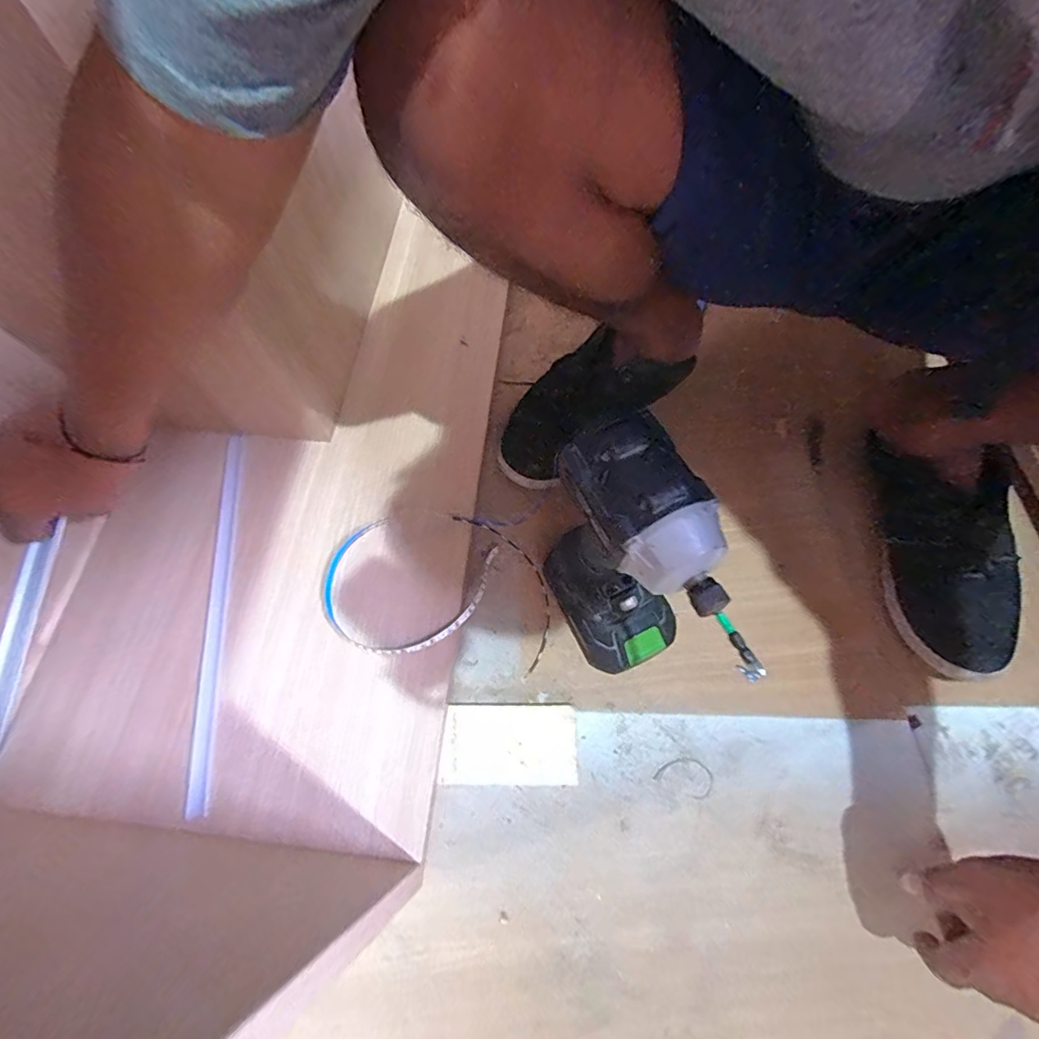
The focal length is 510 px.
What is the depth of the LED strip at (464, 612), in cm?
46.4
